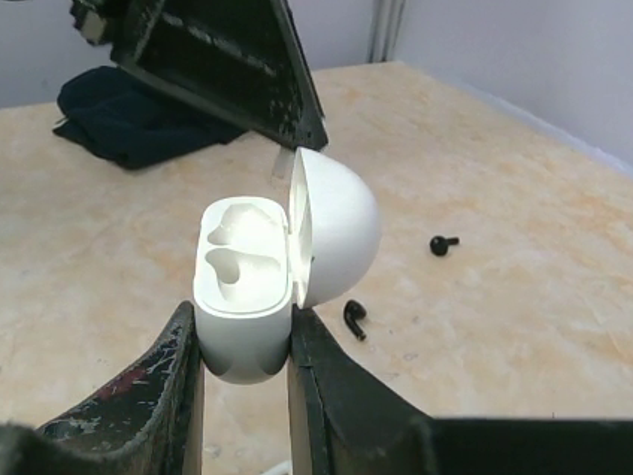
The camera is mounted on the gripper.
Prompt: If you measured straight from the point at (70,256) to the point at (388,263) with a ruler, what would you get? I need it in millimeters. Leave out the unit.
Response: 250

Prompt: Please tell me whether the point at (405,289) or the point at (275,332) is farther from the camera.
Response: point at (405,289)

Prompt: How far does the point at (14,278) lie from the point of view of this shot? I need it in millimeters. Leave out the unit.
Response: 409

